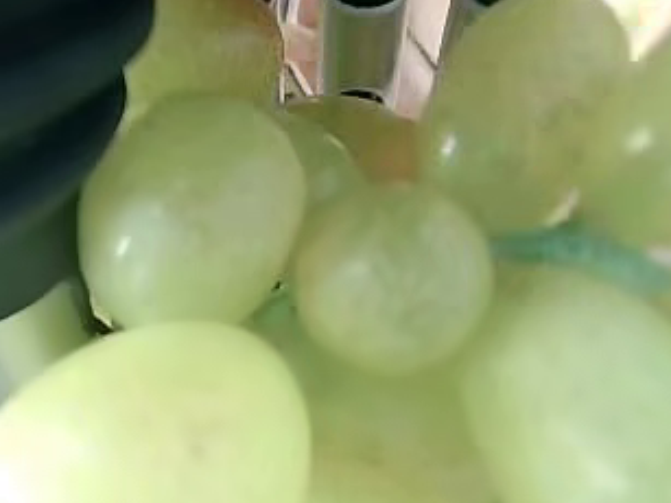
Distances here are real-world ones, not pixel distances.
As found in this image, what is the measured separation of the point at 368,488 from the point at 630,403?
2.7cm

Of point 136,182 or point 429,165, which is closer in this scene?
point 136,182

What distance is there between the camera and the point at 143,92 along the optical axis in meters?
0.092

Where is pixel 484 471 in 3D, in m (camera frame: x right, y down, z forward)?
(0.017, 0.026, 0.081)

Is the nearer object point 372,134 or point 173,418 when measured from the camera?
point 173,418

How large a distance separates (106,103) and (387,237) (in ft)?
0.103

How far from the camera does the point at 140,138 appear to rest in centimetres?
6.9

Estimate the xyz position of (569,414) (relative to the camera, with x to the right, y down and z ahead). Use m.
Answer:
(0.024, 0.017, 0.072)

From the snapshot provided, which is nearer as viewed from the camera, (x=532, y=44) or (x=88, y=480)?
(x=88, y=480)

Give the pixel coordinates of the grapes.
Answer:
(379,469)

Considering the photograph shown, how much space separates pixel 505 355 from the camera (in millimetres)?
77

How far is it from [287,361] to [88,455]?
0.028m

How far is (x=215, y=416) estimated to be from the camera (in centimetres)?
6.2

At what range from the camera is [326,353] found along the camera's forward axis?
80 millimetres

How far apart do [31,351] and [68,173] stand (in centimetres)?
2.1

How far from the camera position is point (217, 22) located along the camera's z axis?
9.7cm

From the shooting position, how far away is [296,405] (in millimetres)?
70

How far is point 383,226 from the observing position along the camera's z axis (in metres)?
0.075
